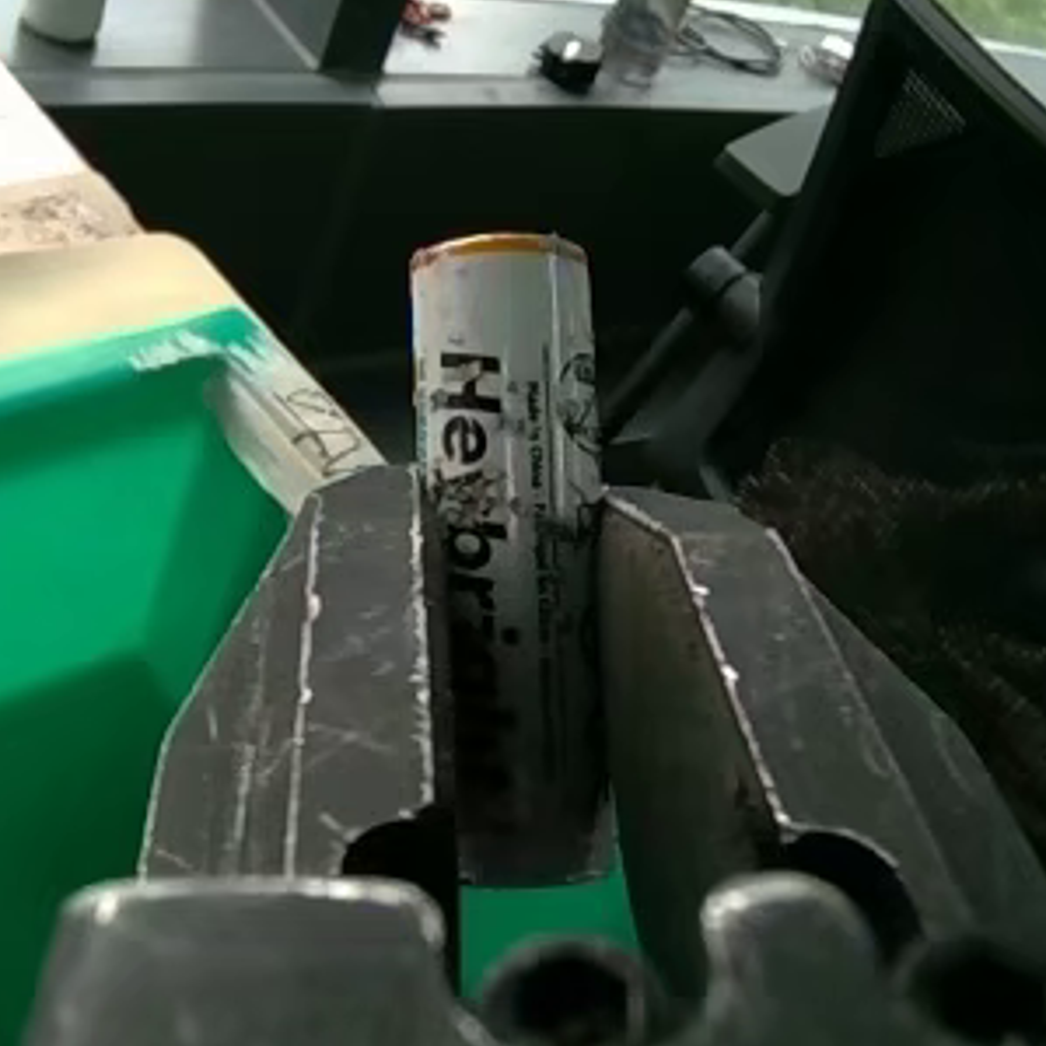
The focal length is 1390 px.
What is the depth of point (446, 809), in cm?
6.3
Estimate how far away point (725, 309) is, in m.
0.94
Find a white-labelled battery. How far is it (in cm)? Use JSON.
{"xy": [498, 358], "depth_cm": 9.9}
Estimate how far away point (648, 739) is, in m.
0.08
